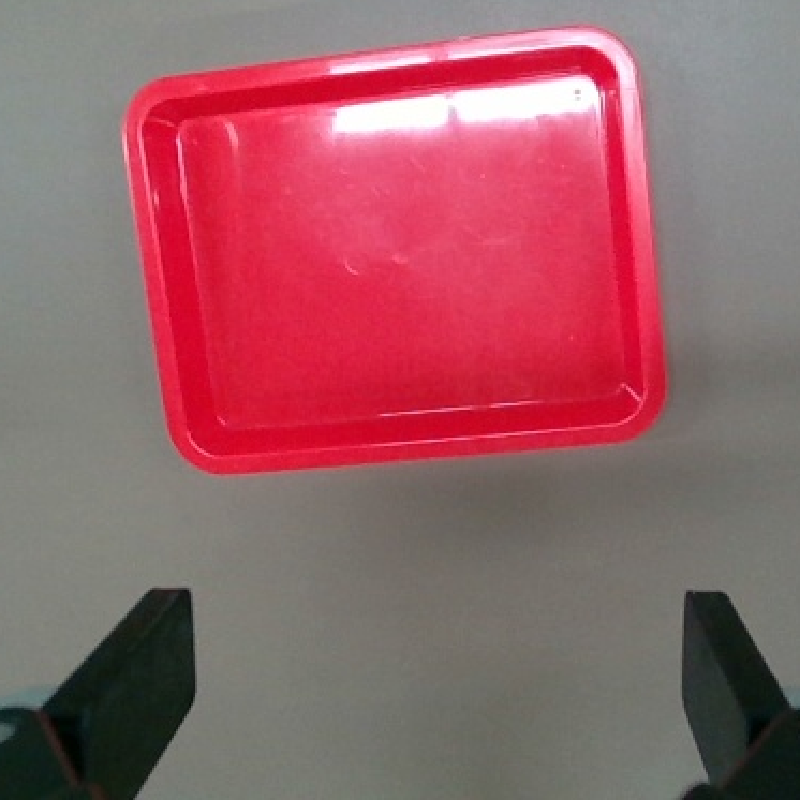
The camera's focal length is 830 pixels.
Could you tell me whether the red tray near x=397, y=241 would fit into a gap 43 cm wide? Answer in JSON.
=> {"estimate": true}
